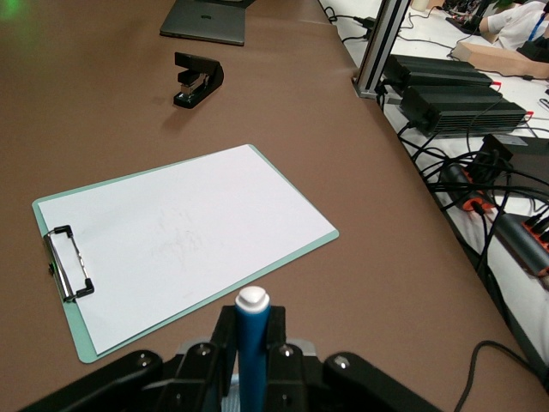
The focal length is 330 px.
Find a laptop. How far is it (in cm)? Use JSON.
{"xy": [197, 21], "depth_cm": 90.9}
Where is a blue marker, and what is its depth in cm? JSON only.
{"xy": [252, 304], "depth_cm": 13.8}
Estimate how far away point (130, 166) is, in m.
0.461
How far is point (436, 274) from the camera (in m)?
0.413
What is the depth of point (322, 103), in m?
0.696
